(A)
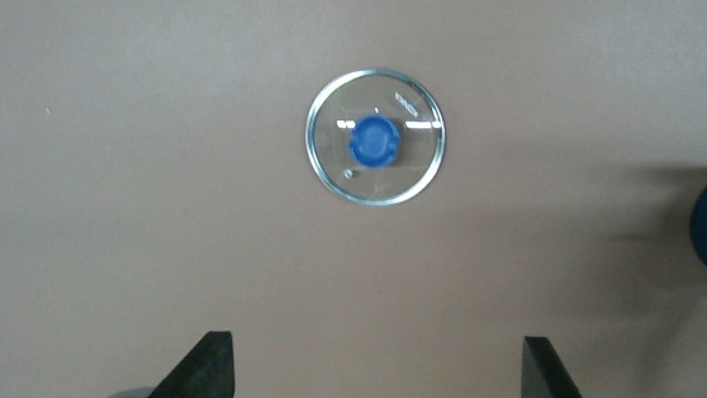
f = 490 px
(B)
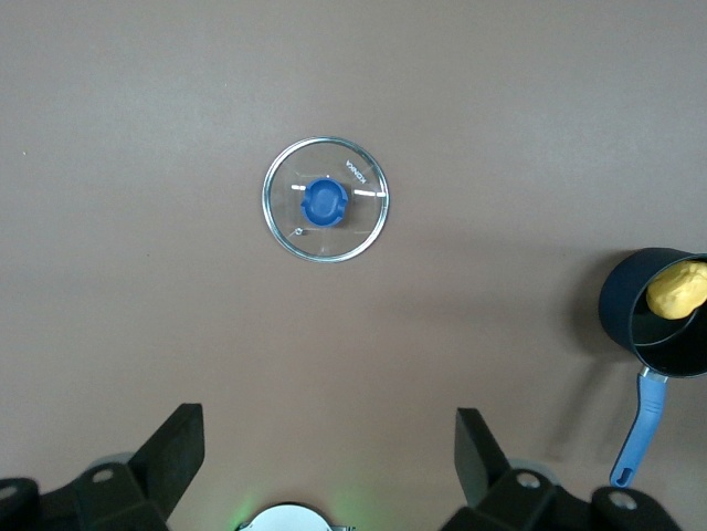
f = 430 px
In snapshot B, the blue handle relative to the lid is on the right.
